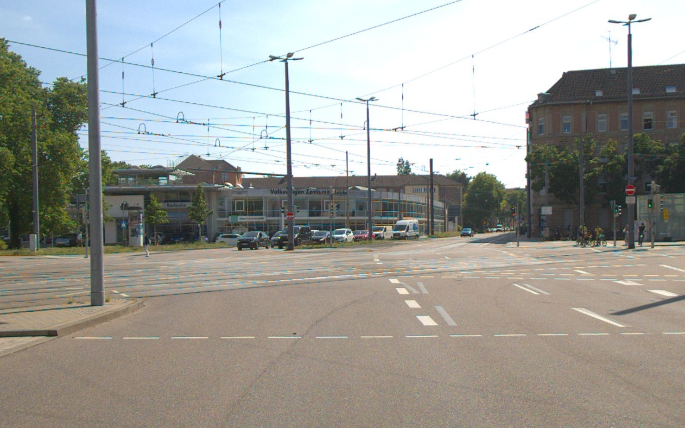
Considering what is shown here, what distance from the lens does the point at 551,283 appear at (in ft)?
70.8

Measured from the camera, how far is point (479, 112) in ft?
95.8

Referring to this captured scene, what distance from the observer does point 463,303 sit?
16.4 meters

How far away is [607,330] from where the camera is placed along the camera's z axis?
476 inches

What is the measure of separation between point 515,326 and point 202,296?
7.99m

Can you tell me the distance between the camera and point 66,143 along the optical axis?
2808 inches

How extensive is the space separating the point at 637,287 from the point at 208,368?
600 inches

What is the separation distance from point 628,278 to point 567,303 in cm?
816

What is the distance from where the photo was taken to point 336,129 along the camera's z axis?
30.4 meters

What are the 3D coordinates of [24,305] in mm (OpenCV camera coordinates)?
(-6657, 1838, 15684)

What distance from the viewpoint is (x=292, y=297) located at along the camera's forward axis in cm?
1740

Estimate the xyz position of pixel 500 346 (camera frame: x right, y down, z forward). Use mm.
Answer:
(2186, 1743, 10299)

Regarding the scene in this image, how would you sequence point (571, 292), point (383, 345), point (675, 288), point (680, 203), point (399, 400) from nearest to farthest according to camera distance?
point (399, 400) < point (383, 345) < point (571, 292) < point (675, 288) < point (680, 203)

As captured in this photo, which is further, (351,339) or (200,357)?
(351,339)

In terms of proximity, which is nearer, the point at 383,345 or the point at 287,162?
the point at 383,345

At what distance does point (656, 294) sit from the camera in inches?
718

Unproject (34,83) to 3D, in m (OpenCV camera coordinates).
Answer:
(-31.67, -12.80, 77.80)

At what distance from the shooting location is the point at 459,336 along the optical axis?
11295mm

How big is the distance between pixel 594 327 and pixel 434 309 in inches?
142

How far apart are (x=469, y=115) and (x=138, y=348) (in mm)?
21533

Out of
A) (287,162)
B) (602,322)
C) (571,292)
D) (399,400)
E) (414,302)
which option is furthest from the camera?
(287,162)

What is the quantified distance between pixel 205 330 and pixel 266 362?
313 cm

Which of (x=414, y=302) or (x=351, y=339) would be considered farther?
(x=414, y=302)
